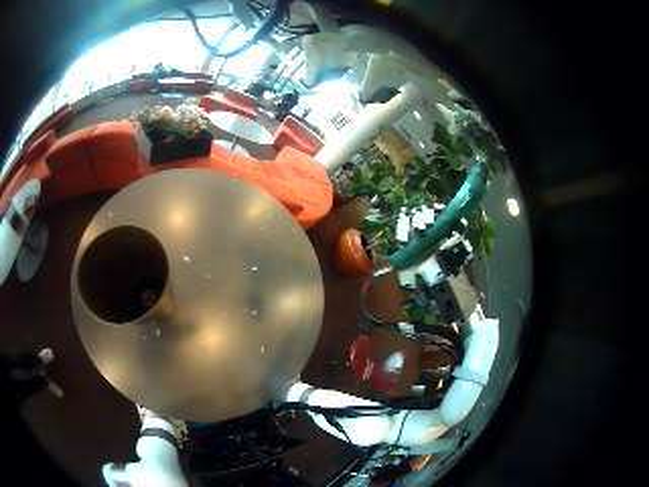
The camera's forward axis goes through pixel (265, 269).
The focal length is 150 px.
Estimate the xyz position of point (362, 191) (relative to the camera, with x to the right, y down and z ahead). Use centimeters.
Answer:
(166.9, -133.2, 210.6)

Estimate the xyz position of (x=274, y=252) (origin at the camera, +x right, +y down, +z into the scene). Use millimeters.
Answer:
(44, -68, 582)

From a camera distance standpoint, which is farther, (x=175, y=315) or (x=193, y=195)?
(x=193, y=195)

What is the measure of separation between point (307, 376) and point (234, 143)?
3062mm

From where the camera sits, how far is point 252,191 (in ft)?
2.084

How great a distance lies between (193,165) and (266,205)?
1.651ft

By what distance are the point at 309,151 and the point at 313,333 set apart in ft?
10.870

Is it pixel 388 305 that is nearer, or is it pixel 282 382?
pixel 282 382

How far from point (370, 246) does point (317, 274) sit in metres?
1.755

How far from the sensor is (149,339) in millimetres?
300

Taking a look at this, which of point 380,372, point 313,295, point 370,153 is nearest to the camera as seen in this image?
point 313,295

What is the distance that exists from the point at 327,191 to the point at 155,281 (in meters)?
2.276

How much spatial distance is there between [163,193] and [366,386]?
2.780 m

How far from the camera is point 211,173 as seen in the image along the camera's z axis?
1.827 ft

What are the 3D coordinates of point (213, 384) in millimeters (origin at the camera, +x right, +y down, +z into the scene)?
(-134, 309, 337)

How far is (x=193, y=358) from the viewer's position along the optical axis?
33.9 cm

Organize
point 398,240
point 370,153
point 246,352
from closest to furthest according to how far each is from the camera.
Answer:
point 398,240 → point 246,352 → point 370,153

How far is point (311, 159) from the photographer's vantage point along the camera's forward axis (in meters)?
2.149

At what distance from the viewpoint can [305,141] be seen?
8.189 ft

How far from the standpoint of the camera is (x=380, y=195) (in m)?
1.563

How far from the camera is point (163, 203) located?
1.384ft

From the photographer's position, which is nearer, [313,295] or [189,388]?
[189,388]

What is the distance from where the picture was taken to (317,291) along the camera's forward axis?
631mm
